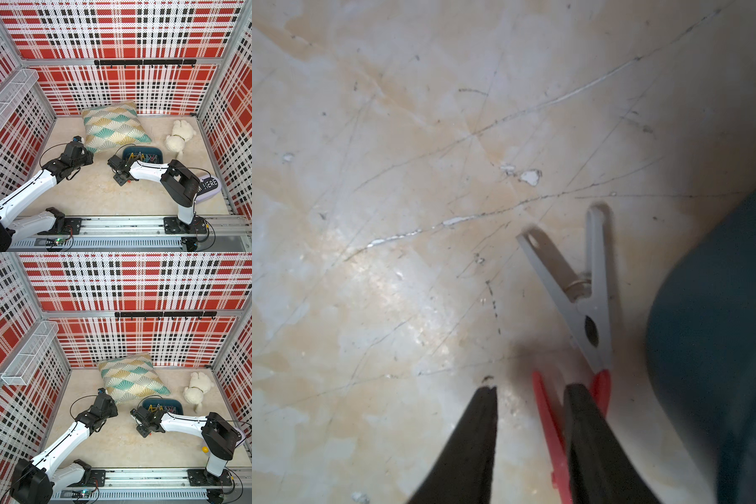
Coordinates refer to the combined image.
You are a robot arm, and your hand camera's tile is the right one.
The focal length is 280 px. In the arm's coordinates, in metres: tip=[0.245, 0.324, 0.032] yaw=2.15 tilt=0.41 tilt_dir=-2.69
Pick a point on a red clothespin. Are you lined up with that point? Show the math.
Red clothespin: pixel (545, 419)
Spot straight below the gripper: (526, 379)
Gap right in the picture ~ 0.006 m
Gap up in the picture ~ -0.010 m
Picture right, in the arm's axes = (cos(yaw), sin(yaw)) = (cos(2.15), sin(2.15)) = (-0.547, 0.837)
Picture up, in the arm's axes = (-sin(yaw), cos(yaw)) = (-0.837, -0.547)
Move = gap right * picture right + gap up * picture up = 0.006 * (-0.547, 0.837) + (-0.010) * (-0.837, -0.547) = (0.005, 0.010) m
New position = tip + move = (0.245, 0.324) + (0.005, 0.010) = (0.250, 0.334) m
Distance to move = sqrt(0.005**2 + 0.010**2) = 0.011 m
Lined up (within 0.02 m)? 0.011 < 0.02, so yes
